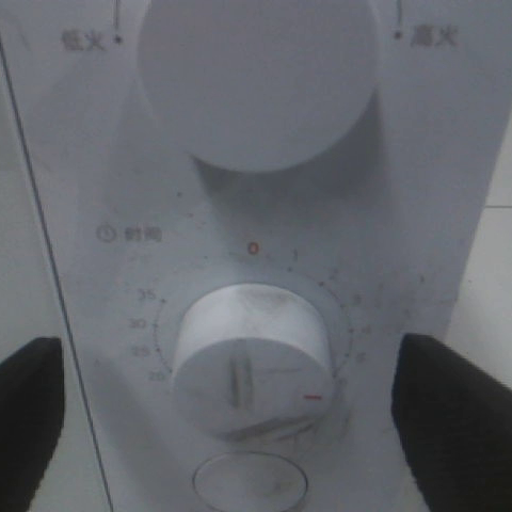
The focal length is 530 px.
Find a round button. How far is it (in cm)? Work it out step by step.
Position in the image: (256, 84)
Edge pixels: (142, 85), (374, 85)
Span in pixels = 374 - 142 = 232 px
Physical span: about 3.5 cm
Distance from the camera = focal length * physical span / span in pixels = 530 * 3.5 / 232 = 8.0 cm
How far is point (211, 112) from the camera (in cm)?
8.2
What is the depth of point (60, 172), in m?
0.108
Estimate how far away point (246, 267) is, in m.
0.119
